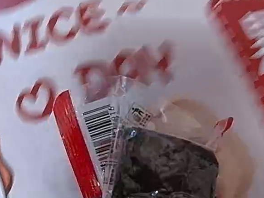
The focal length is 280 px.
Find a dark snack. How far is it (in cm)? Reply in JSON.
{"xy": [164, 177], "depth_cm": 9.5}
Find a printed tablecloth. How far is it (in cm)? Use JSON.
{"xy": [42, 28], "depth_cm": 18.5}
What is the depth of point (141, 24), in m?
0.193
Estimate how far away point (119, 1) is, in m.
0.197
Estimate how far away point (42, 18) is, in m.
0.188
